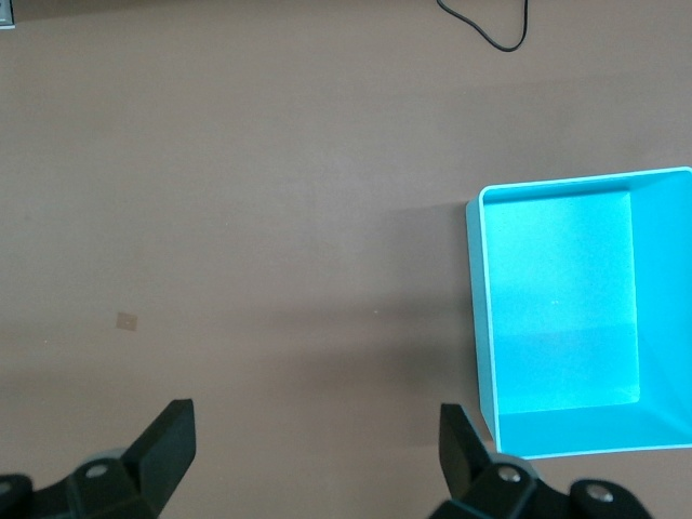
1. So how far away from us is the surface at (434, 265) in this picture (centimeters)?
Somewhere near 57.0cm.
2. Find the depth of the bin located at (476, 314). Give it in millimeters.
The bin located at (476, 314) sits about 553mm away.
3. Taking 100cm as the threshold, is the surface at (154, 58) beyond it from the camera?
No.
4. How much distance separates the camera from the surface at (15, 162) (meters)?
The depth is 0.579m.
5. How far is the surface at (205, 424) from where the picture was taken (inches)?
Approximately 23.3in.
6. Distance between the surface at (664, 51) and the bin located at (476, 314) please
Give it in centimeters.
roughly 42.6cm
